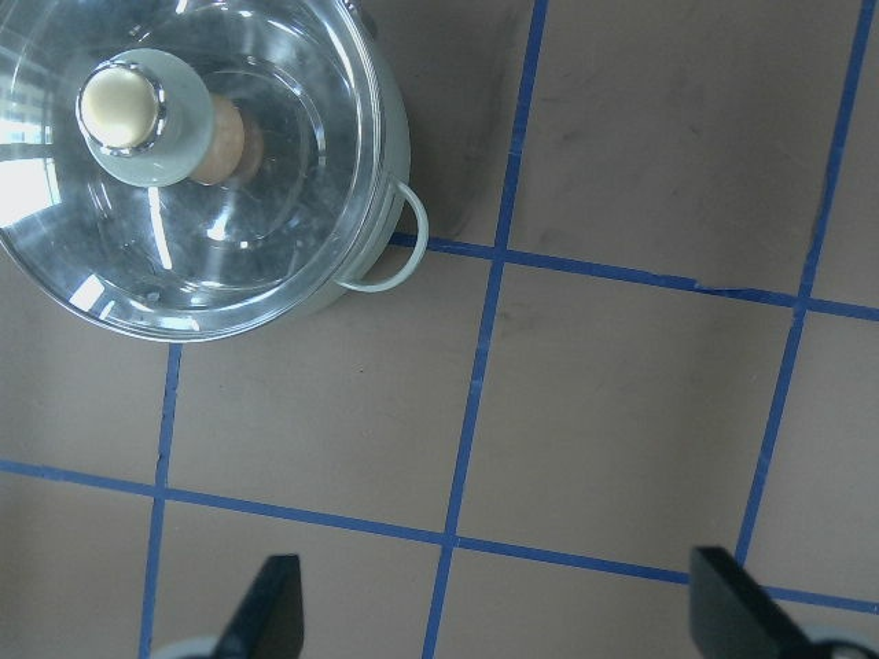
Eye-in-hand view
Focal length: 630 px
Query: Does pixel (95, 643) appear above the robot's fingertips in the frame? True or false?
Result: False
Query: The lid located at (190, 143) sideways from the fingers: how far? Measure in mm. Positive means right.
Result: -140
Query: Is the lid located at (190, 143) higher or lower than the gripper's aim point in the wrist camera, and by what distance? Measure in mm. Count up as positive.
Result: 137
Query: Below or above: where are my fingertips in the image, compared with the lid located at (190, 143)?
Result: Below
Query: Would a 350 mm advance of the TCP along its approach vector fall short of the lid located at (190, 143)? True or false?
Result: False
